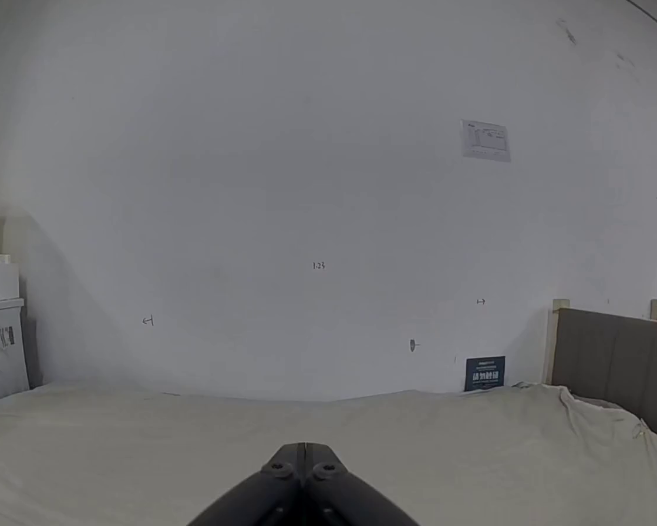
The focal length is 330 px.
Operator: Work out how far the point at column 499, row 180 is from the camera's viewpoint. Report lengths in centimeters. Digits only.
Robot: 120.3
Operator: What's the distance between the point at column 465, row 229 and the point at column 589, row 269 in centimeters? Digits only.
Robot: 66.5
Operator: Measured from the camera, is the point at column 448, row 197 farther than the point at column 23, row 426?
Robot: Yes.
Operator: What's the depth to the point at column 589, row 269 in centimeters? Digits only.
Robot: 120.1
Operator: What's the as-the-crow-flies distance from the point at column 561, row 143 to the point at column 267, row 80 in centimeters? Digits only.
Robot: 128.6
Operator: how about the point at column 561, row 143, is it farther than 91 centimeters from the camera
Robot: Yes.
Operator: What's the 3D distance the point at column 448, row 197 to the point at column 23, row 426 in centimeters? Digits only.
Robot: 157.9
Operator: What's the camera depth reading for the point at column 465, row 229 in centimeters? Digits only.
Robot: 118.6
